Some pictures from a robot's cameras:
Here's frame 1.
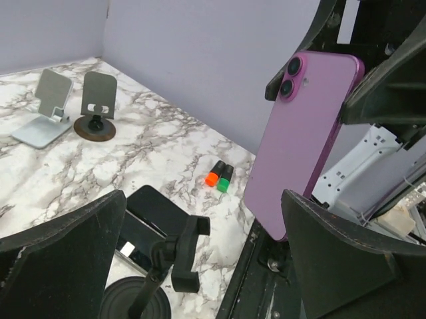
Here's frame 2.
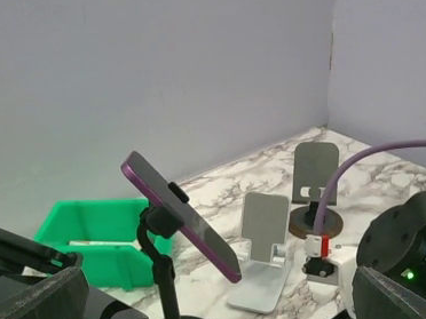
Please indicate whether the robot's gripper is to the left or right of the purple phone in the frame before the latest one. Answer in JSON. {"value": "left"}
